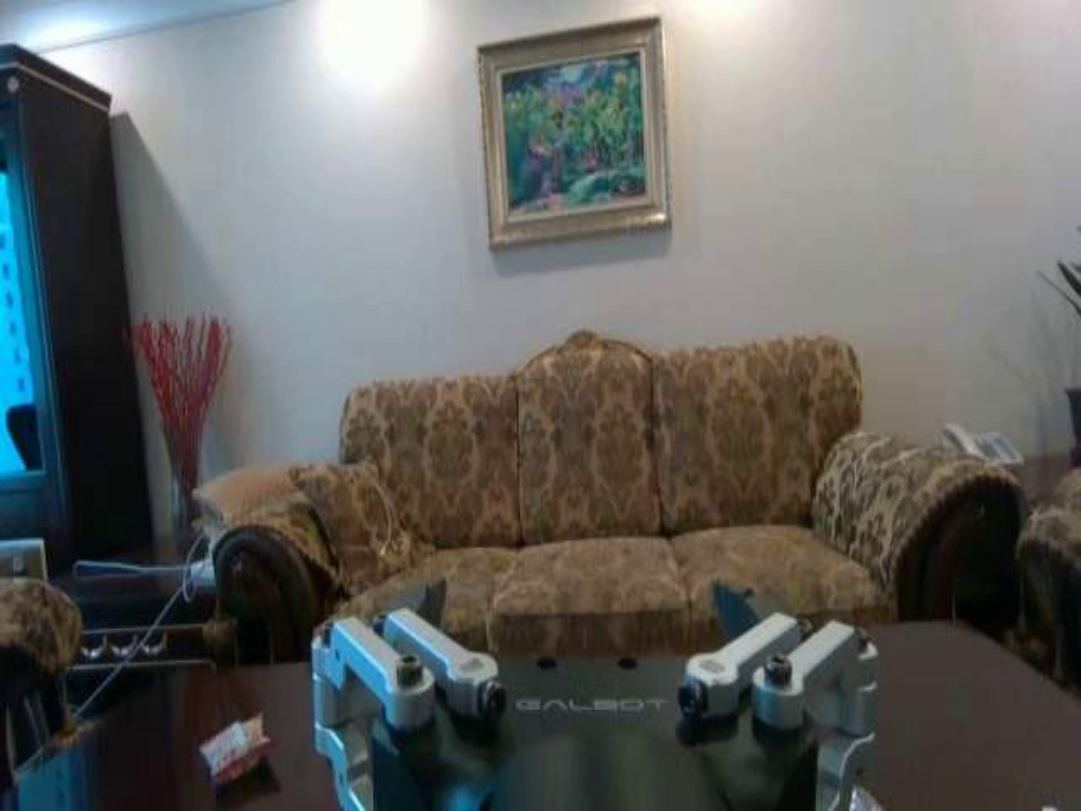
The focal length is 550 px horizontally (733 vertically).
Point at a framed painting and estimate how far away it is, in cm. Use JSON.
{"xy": [575, 129], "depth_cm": 234.5}
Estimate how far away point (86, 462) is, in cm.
236.8
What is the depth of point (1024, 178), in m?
2.114
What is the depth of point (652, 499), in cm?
204.2
